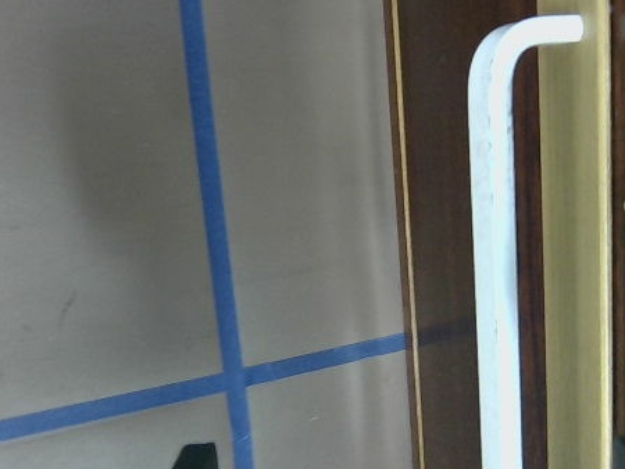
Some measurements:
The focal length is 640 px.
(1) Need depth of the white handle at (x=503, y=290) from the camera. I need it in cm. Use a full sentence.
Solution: The camera is separated from the white handle at (x=503, y=290) by 18.4 centimeters.
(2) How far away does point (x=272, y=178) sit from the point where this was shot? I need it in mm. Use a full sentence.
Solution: The depth of point (x=272, y=178) is 320 millimeters.
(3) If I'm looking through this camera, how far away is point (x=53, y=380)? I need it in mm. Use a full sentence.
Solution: Looking through the camera, point (x=53, y=380) is about 303 millimeters away.
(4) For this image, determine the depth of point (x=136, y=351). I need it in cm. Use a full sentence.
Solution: In this image, the depth of point (x=136, y=351) is roughly 31.3 centimeters.
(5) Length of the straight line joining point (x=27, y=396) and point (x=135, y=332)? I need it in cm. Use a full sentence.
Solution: The Euclidean distance from point (x=27, y=396) to point (x=135, y=332) measures 5.3 centimeters.
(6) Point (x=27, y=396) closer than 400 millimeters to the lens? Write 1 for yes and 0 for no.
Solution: 1
